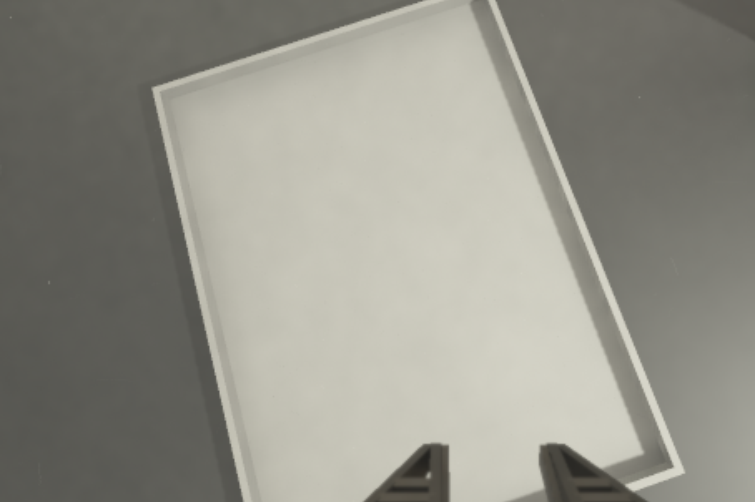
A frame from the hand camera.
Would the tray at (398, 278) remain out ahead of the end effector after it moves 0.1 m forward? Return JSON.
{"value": true}
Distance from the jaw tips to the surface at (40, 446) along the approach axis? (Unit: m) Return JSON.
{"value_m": 0.201}
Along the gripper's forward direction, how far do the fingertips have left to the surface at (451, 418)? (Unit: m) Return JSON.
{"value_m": 0.196}
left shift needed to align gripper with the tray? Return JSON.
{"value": true}
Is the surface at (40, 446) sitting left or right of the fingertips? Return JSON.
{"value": "left"}
